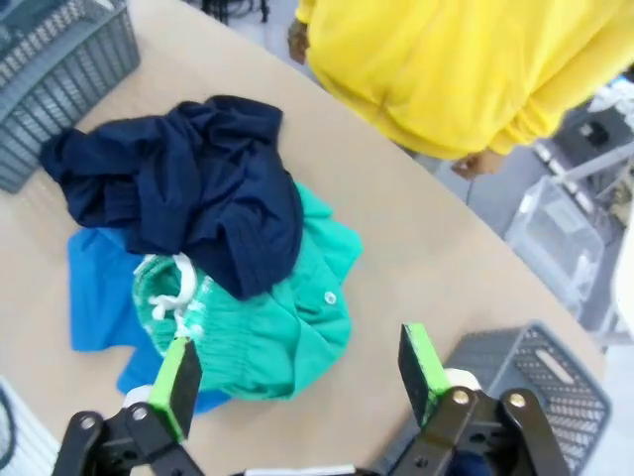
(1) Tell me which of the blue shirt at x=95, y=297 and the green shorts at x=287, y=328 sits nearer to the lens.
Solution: green shorts
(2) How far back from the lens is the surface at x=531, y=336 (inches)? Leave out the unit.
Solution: 13.6
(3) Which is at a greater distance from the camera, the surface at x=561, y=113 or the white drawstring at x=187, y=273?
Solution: surface at x=561, y=113
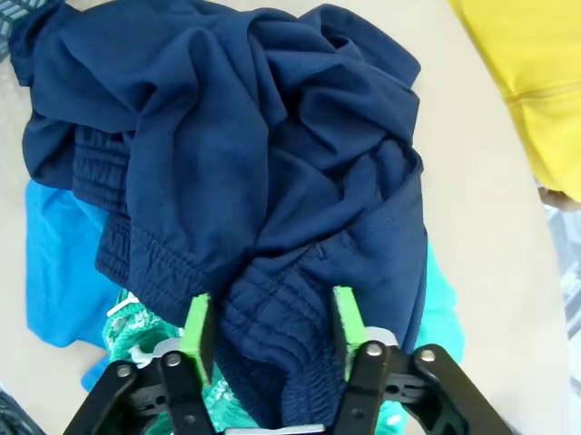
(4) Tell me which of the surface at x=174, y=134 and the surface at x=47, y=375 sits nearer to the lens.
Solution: surface at x=174, y=134
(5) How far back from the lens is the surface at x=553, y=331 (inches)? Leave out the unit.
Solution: 11.5
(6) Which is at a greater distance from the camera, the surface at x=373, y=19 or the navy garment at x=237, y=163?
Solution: surface at x=373, y=19
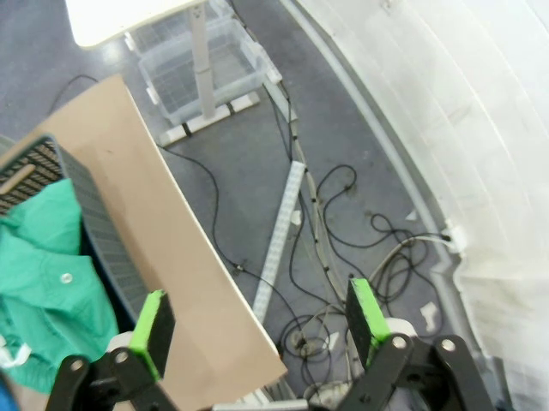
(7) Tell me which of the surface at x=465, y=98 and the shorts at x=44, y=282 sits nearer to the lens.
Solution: shorts at x=44, y=282
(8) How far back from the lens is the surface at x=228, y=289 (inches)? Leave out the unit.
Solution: 18.1
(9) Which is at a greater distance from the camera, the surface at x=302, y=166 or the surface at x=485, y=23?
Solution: surface at x=302, y=166
